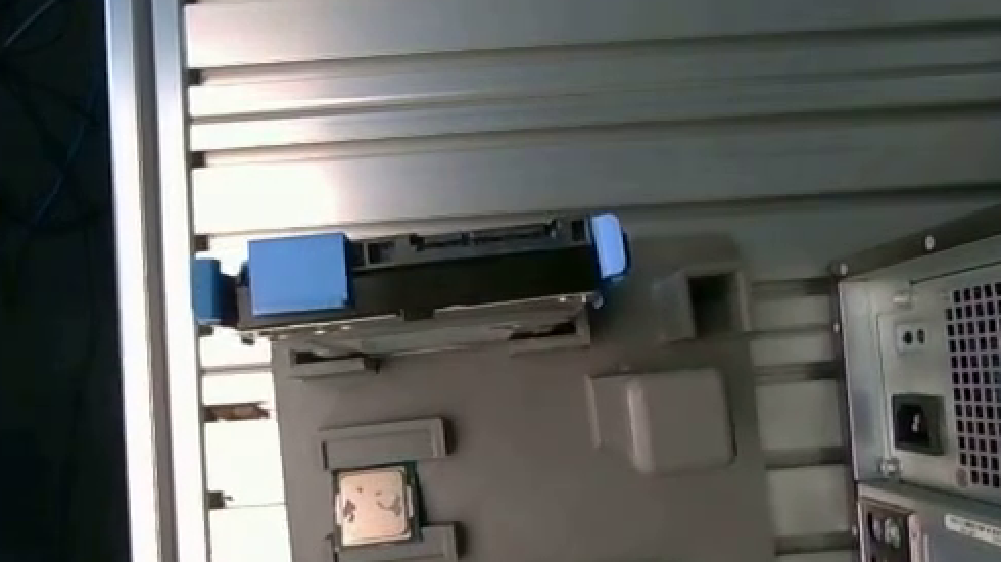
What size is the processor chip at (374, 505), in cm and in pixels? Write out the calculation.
Actual span ≈ 3.5 cm
Opposite edges: (335, 510), (414, 502)
Span in the image = √((414 - 335)² + (510 - 502)²) = 79 px
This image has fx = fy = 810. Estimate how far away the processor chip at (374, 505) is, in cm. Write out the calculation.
Depth = focal length · actual span / span in the image = 810 · 3.5 / 79 = 35.9 cm
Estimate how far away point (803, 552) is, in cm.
37.2
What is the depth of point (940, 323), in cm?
31.5
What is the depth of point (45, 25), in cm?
119.6
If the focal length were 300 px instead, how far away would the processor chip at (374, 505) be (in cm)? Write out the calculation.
Depth = focal length · actual span / span in the image = 300 · 3.5 / 79 = 13.3 cm
